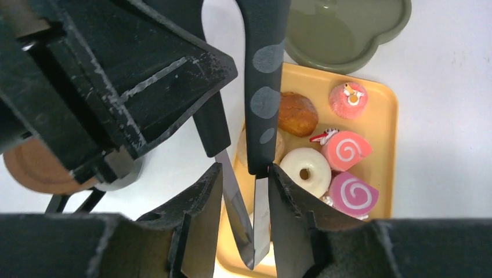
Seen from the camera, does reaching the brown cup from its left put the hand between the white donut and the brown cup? no
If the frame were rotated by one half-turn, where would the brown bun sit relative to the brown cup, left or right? left
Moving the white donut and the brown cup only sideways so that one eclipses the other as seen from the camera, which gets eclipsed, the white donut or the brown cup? the white donut
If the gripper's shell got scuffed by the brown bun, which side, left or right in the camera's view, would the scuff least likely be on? left
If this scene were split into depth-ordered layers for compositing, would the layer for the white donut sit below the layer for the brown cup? yes
